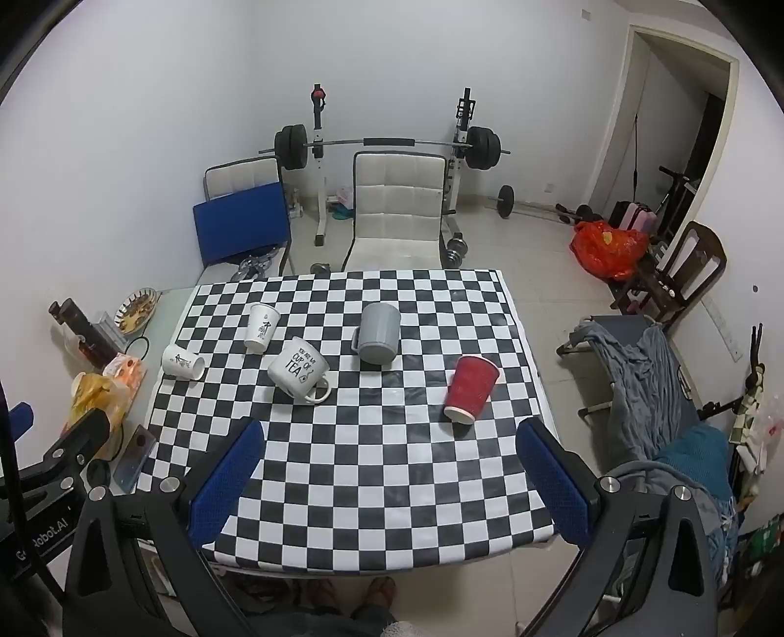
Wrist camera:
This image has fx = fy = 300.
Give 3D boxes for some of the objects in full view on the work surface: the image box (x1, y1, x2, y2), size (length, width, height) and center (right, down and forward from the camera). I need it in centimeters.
white ceramic mug: [268, 337, 332, 404]; [9.9, 9.1, 9.4]; [-16.8, 11.0, 55.2] cm
red paper cup: [443, 355, 500, 425]; [11.1, 8.0, 8.3]; [14.5, 14.2, 54.8] cm
gray mug: [351, 302, 401, 365]; [10.5, 9.8, 7.9]; [-3.4, 3.7, 63.0] cm
white ceramic mug: [244, 303, 280, 354]; [9.2, 6.4, 6.8]; [-28.9, 2.7, 63.3] cm

